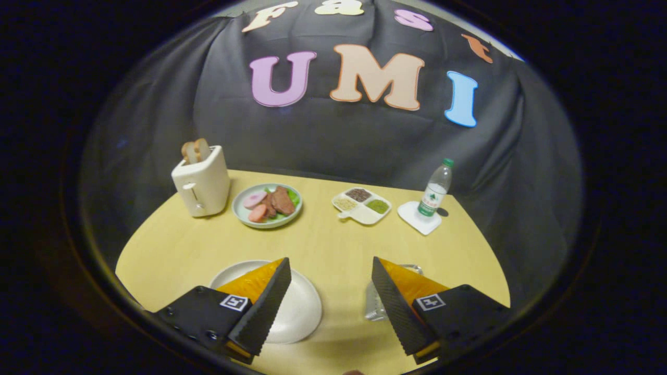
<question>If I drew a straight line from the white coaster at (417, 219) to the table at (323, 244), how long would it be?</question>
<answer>~11.7 in</answer>
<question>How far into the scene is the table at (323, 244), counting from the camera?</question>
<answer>~15.5 in</answer>
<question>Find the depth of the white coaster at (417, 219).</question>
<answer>~19.1 in</answer>
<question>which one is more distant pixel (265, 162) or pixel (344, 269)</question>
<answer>Pixel (265, 162)</answer>
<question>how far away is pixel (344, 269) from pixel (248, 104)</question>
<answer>~30.0 in</answer>
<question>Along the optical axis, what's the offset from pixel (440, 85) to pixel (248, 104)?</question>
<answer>~5.0 in</answer>
